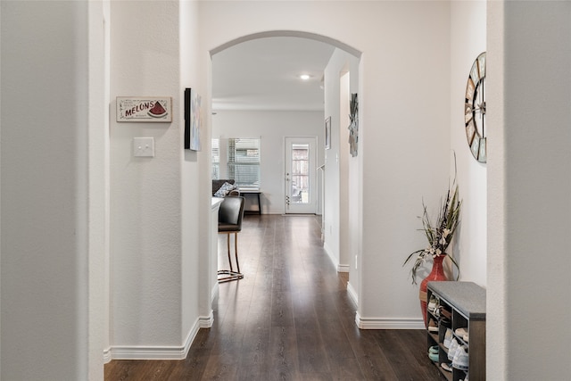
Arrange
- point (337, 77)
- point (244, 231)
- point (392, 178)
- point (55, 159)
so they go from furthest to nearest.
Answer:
1. point (244, 231)
2. point (337, 77)
3. point (392, 178)
4. point (55, 159)

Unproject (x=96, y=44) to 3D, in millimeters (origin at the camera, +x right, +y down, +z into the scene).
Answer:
(-600, -465, 1459)

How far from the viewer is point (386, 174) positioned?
3191 millimetres

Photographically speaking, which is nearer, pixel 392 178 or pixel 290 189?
pixel 392 178

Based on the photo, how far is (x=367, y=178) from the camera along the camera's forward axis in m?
3.18

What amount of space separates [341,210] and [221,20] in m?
2.59

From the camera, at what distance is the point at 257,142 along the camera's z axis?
36.8 ft

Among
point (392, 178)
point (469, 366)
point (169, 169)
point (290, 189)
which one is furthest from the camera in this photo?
point (290, 189)

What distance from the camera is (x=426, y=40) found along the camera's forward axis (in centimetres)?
318

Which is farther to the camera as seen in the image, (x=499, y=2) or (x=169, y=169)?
(x=169, y=169)

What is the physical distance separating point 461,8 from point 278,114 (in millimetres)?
8375

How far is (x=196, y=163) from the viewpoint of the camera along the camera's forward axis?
10.3ft

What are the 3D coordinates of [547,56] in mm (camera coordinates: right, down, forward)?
(862, -441, 1511)

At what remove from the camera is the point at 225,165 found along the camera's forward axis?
11.2 m

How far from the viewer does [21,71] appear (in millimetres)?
1391

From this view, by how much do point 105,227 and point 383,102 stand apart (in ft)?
6.47

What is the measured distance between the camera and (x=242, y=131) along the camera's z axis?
11.2 meters

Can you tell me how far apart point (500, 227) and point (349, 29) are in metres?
2.09

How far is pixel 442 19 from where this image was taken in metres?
3.18

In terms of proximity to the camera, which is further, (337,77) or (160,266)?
(337,77)

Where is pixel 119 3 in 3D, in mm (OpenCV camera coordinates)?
(-951, -1076, 2635)

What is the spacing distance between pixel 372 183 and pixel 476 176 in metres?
0.70

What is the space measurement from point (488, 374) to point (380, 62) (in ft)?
7.18
